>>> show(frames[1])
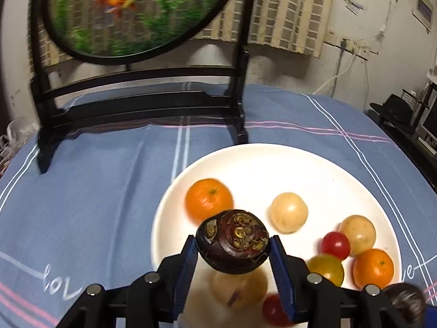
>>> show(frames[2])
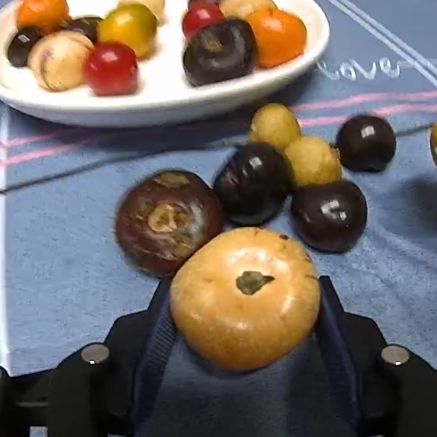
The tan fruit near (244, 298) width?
0.045 m
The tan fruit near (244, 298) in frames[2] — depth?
0.099 m
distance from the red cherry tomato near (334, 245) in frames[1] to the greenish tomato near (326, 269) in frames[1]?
0.039 m
